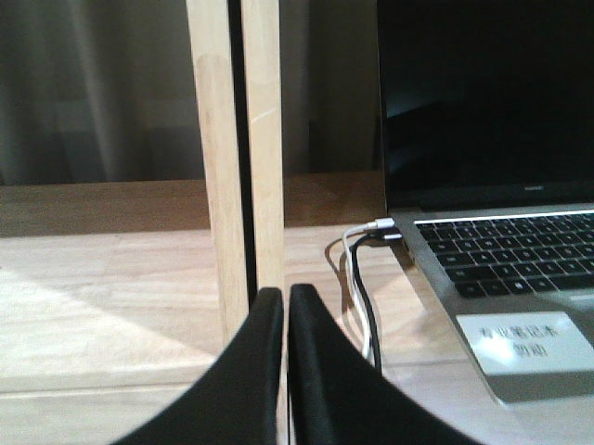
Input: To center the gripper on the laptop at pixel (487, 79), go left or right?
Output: Right.
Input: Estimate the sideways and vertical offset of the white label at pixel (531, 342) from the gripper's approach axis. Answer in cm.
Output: Right: 16.6 centimeters; down: 12.8 centimeters.
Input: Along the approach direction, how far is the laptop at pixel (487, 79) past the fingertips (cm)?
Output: 36.9 centimeters.
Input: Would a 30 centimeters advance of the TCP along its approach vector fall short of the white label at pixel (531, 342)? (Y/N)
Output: N.
